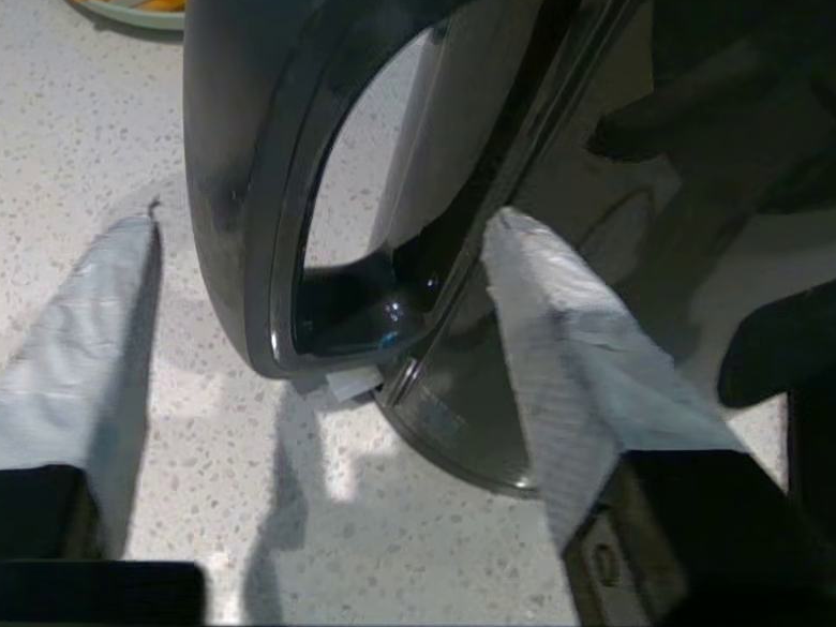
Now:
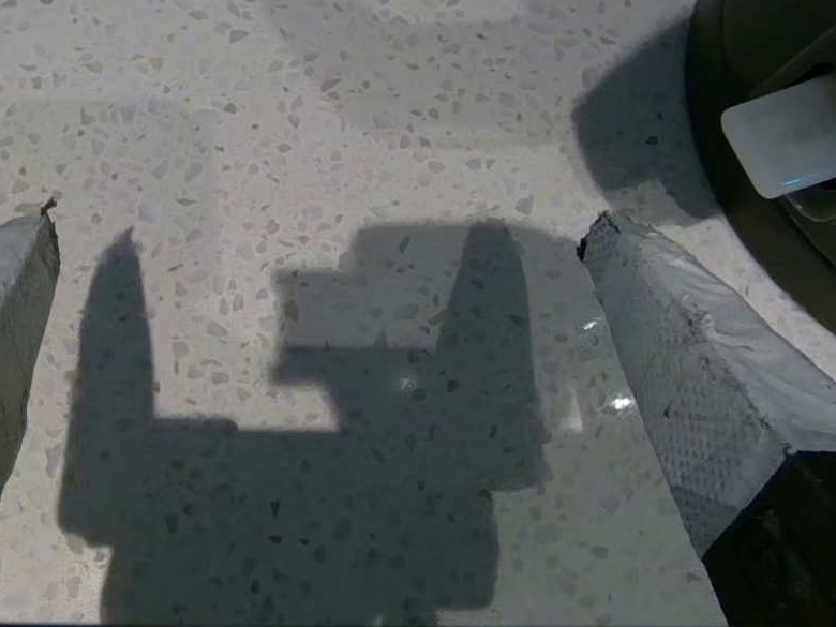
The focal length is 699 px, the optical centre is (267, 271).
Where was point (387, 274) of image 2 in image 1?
[178, 442]
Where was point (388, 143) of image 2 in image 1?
[181, 365]
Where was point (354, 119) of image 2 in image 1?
[163, 353]
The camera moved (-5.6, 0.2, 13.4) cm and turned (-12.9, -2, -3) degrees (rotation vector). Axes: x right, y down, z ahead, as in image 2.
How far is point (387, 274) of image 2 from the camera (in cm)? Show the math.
In image 1: (178, 442)
Lens distortion: small
Without the rotation = (178, 442) rotated by (12.9, 2, 3) degrees = (200, 277)
Parallax in x = 200 - 387 = -187 px
Pixels from centre = 200 - 267 = -67 px
Depth = (focal length * move right - pixels from centre * move ahead) / parallax = (699 * (-5.6) - (-67) * 13.4) / (-187) = (-3914.4 - (-897.8)) / (-187) = -3016.6 / (-187) = 16.1 cm
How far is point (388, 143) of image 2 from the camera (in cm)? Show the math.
In image 1: (181, 365)
Lens distortion: small
Without the rotation = (181, 365) rotated by (12.9, 2, 3) degrees = (205, 203)
Parallax in x = 205 - 388 = -183 px
Pixels from centre = 205 - 267 = -62 px
Depth = (focal length * move right - pixels from centre * move ahead) / parallax = (699 * (-5.6) - (-62) * 13.4) / (-183) = (-3914.4 - (-830.8)) / (-183) = -3083.6 / (-183) = 16.9 cm
